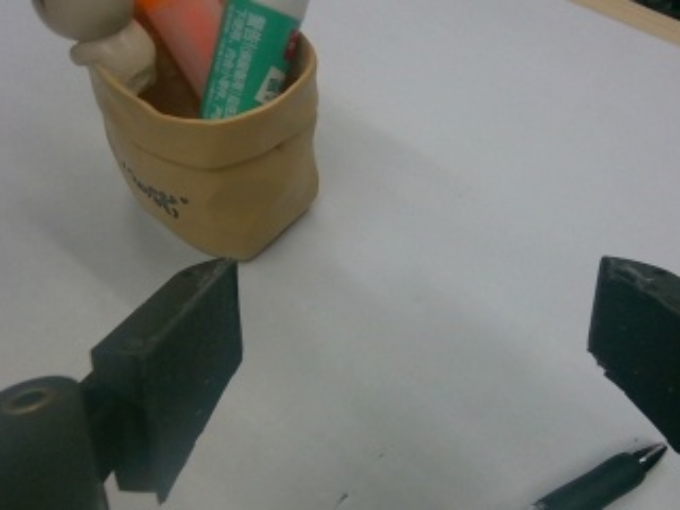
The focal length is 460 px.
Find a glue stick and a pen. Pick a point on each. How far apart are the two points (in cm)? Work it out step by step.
Glue stick: at (260, 28), depth: about 14.5 cm
Pen: at (610, 472), depth: about 15.5 cm
Gap across the image: about 18.6 cm
Depth gap = 15.5 - 14.5 = 1.0 cm
Total distance = sqrt(gap across the image^2 + depth gap^2) = sqrt(18.6^2 + 1.0^2) = 18.6 cm
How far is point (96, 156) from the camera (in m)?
0.224
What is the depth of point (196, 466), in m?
0.152
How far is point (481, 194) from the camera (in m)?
0.234
